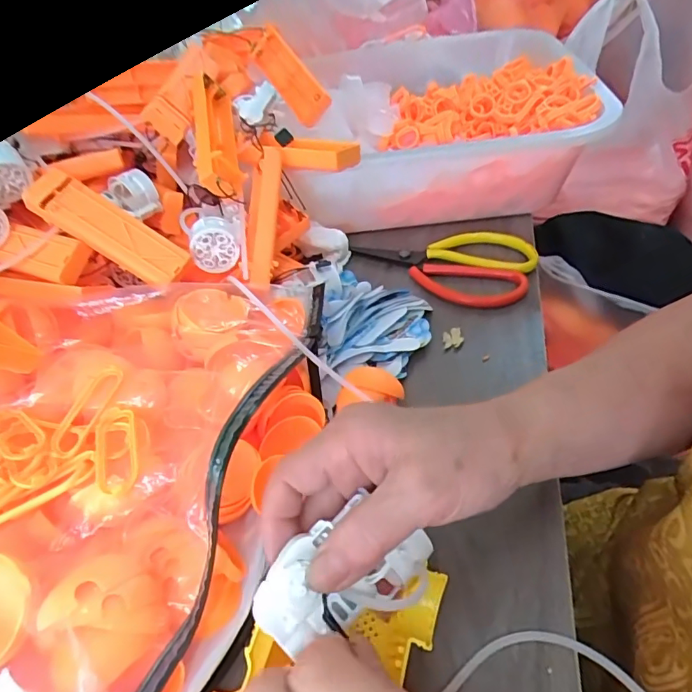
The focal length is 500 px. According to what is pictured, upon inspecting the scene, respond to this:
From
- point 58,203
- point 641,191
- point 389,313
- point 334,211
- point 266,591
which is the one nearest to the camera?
point 266,591

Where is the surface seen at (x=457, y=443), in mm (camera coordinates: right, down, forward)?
(44, 38, 193)

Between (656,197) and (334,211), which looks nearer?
(334,211)

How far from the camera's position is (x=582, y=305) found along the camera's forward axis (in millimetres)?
590

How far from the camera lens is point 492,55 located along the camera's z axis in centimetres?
54.6

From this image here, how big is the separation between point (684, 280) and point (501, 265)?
0.356 metres

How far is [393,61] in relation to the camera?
64.9cm

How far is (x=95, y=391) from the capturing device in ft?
0.899

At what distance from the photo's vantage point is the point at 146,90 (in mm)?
417

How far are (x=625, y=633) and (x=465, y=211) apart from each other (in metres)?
0.338

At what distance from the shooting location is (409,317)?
1.236 feet

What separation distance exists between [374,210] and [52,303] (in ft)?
0.876

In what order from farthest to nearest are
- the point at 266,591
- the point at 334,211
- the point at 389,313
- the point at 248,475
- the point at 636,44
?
the point at 636,44, the point at 334,211, the point at 389,313, the point at 248,475, the point at 266,591

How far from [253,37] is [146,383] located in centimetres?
35.1

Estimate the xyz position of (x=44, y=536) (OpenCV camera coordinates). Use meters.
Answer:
(-0.145, 0.092, 0.239)

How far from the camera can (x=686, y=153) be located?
73.1 cm

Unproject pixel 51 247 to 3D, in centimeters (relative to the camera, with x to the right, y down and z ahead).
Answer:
(-19.6, -6.5, 32.9)

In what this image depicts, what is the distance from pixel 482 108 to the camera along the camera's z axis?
1.533ft

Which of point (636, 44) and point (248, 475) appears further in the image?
point (636, 44)

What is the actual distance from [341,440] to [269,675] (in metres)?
0.083

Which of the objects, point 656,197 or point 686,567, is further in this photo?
point 656,197

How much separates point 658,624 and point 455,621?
0.086 metres

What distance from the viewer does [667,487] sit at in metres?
0.322
